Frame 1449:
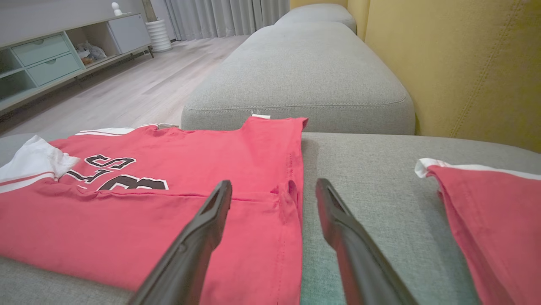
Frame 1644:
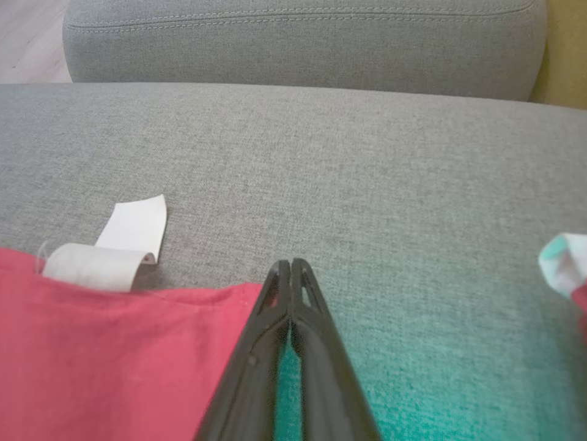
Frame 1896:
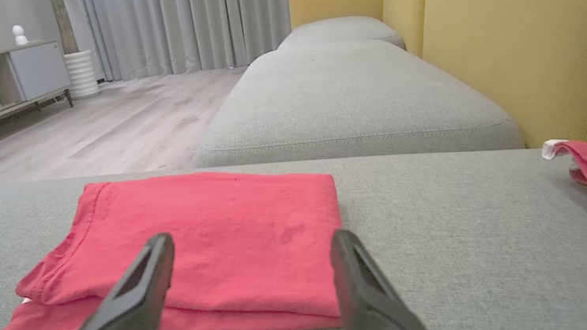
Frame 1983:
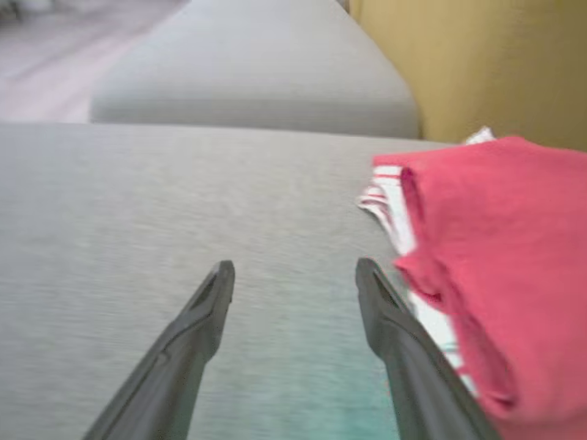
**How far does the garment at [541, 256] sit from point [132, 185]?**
246 millimetres

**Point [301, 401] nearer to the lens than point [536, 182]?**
yes

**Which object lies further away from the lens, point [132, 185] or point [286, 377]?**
point [132, 185]

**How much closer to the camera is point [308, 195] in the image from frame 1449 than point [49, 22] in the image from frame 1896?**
2966 millimetres

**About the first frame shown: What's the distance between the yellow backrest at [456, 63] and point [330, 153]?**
313 millimetres

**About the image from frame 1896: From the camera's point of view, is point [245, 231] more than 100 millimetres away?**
yes

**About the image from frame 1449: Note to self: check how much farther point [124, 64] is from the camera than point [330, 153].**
2189 millimetres

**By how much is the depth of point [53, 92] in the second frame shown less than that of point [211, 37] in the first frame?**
3007 millimetres

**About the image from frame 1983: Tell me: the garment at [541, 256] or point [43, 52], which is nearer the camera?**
the garment at [541, 256]

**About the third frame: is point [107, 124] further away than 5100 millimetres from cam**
no

